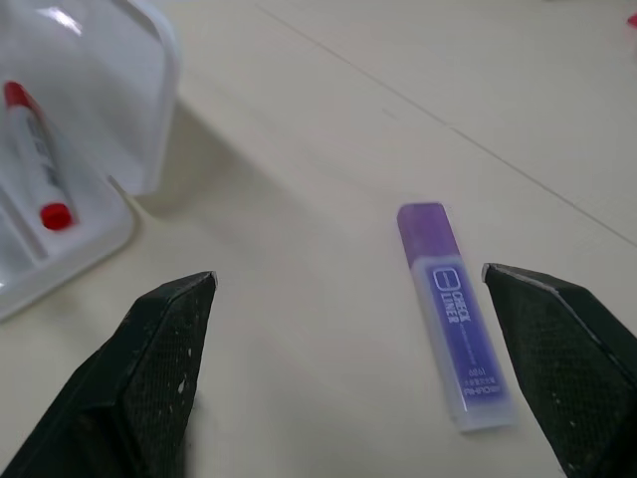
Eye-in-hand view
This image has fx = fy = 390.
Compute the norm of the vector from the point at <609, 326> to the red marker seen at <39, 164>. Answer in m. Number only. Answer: 0.251
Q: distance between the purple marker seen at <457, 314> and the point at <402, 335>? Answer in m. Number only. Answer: 0.027
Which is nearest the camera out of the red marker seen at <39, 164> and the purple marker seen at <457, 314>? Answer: purple marker
